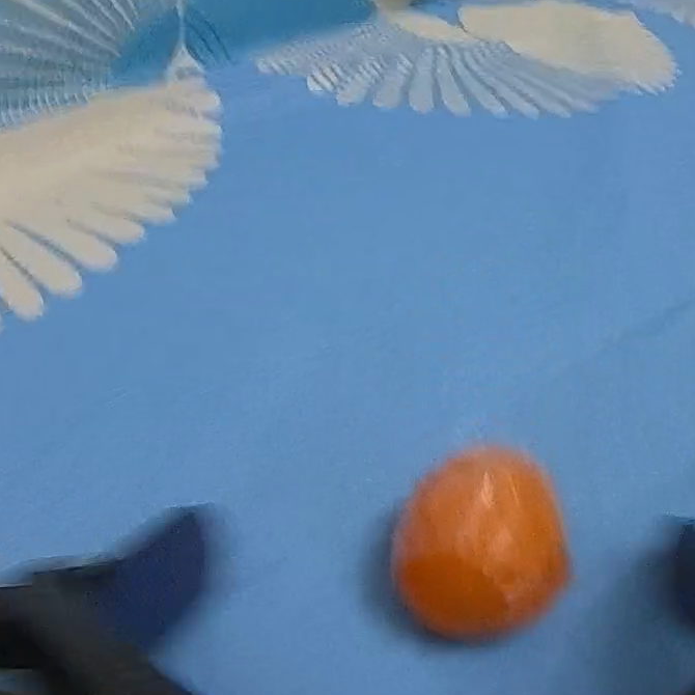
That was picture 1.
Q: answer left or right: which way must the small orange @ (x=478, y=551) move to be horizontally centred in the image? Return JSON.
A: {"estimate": "left"}
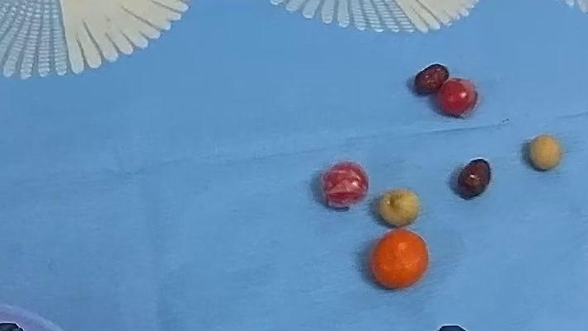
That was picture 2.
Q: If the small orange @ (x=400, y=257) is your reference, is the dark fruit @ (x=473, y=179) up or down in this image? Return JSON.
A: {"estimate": "up"}
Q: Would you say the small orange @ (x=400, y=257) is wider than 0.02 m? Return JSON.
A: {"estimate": true}
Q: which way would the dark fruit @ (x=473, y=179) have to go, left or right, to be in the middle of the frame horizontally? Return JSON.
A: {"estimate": "left"}
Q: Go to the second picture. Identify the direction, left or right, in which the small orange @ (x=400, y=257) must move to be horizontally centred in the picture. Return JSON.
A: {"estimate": "left"}
